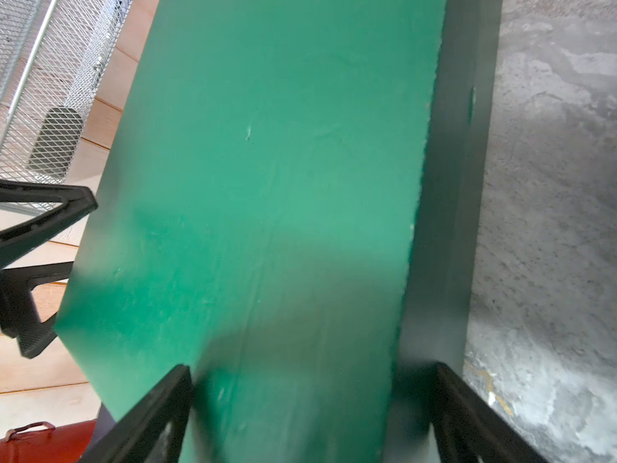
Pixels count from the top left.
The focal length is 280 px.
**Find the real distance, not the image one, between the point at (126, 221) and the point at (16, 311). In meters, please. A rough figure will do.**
0.10 m

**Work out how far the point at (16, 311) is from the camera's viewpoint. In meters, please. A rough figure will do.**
0.19 m

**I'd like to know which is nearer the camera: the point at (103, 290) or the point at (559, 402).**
the point at (559, 402)

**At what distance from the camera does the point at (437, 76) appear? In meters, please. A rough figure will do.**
0.07 m

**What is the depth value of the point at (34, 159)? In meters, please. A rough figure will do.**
0.28 m

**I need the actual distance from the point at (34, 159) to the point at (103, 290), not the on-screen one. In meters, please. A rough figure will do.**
0.21 m

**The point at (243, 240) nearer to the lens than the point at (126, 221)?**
yes

